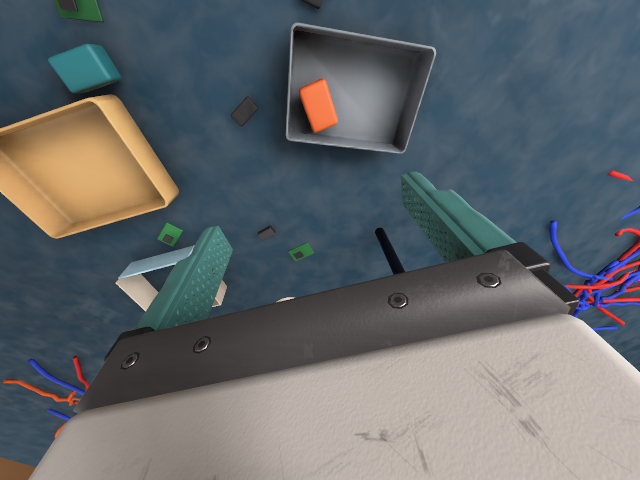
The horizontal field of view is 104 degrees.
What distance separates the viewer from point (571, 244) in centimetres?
57.6

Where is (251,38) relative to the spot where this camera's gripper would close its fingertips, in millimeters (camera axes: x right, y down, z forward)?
(-84, -249, 175)

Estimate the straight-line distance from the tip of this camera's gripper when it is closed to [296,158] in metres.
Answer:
0.30

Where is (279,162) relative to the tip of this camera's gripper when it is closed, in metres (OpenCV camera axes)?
(-0.063, -0.116, 0.271)

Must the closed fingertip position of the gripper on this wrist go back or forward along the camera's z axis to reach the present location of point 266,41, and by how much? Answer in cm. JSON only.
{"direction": "forward", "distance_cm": 17.8}

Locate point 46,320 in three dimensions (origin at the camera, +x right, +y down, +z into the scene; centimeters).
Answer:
(-66.2, 19.5, 60.3)

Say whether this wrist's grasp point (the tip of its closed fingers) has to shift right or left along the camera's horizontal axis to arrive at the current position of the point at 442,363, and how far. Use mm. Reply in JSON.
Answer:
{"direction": "right", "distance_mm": 28}

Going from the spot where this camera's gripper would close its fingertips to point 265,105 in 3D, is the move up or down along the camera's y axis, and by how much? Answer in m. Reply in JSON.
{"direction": "up", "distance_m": 0.186}

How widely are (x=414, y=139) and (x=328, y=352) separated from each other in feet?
1.44

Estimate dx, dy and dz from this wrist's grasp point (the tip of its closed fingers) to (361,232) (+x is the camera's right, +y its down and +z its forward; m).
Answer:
(0.092, 0.000, 0.365)

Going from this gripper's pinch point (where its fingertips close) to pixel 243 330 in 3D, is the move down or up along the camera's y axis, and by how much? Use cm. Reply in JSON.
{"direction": "down", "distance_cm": 3.8}

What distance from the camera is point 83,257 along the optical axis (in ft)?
1.66

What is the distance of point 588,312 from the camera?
737 millimetres

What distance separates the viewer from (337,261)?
0.56m

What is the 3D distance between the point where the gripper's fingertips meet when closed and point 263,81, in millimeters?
302

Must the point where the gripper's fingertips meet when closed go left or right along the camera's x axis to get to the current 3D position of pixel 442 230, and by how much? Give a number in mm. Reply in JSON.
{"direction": "right", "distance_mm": 55}

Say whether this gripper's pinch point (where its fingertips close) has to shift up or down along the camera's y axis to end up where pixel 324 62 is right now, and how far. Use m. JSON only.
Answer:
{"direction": "up", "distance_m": 0.230}

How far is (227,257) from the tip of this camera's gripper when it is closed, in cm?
5.7

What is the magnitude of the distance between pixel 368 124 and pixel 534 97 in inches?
10.35

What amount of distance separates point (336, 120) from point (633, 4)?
1.383ft
